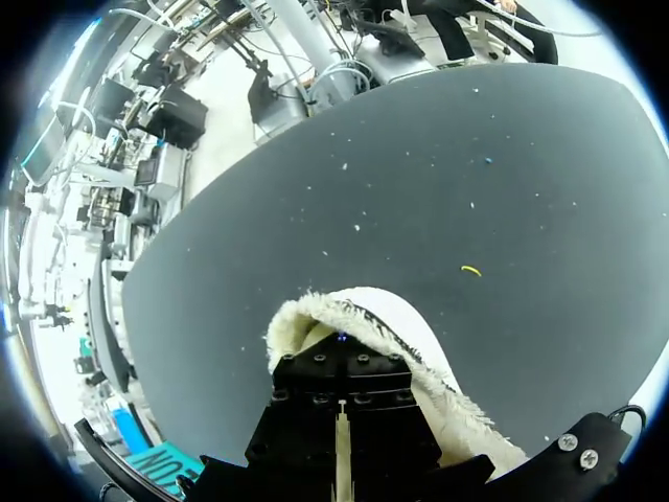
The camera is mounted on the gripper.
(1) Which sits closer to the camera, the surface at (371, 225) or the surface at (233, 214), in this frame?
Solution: the surface at (371, 225)
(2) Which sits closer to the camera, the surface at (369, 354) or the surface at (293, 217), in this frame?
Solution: the surface at (369, 354)
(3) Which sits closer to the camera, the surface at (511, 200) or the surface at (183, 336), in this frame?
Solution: the surface at (511, 200)
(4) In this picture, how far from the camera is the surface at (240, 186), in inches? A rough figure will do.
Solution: 7 in
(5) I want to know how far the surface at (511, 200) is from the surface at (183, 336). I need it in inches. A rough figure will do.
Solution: 12 in
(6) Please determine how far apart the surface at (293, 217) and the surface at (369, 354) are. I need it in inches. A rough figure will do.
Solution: 4 in
